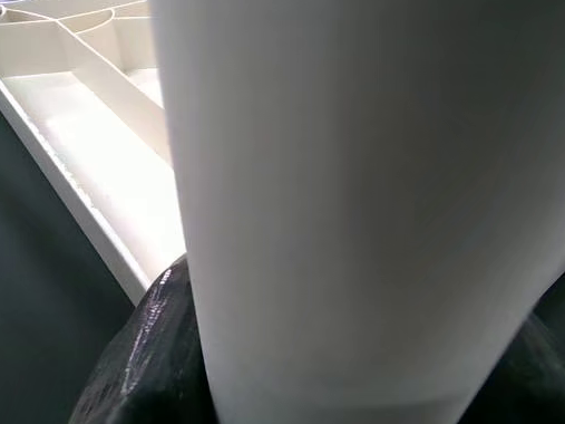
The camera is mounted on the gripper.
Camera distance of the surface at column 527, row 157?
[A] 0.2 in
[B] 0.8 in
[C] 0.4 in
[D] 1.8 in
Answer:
[D] 1.8 in
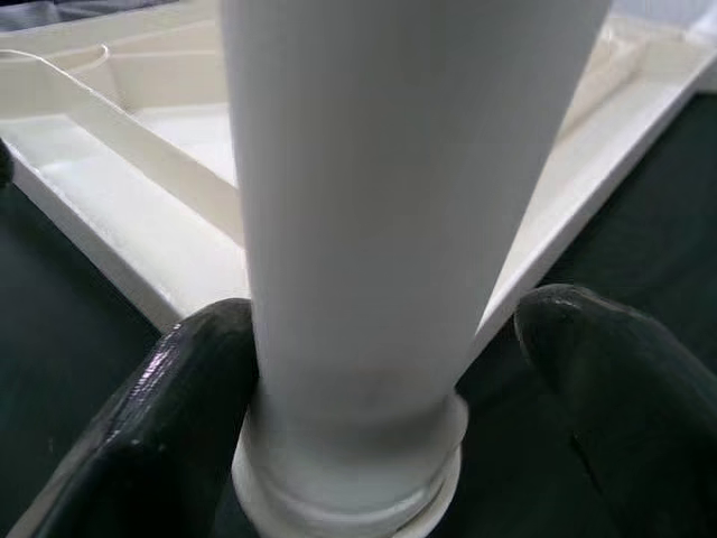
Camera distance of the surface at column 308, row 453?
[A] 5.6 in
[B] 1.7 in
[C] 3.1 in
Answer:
[C] 3.1 in
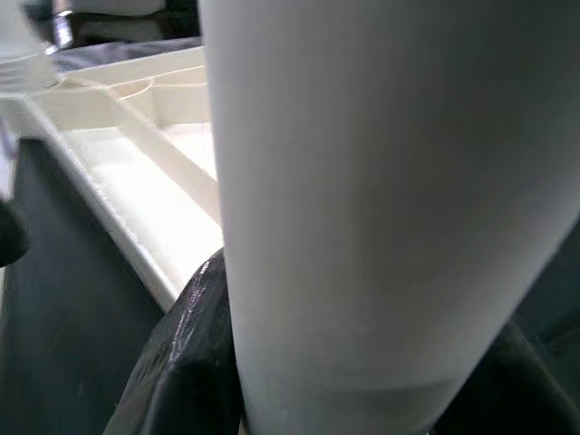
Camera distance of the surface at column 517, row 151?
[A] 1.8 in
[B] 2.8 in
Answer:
[A] 1.8 in
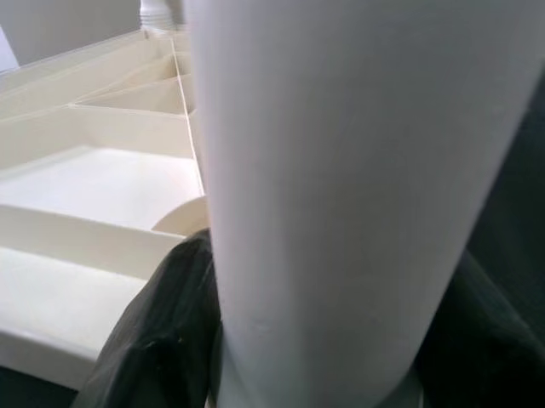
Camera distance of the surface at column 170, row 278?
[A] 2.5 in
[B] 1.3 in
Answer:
[A] 2.5 in
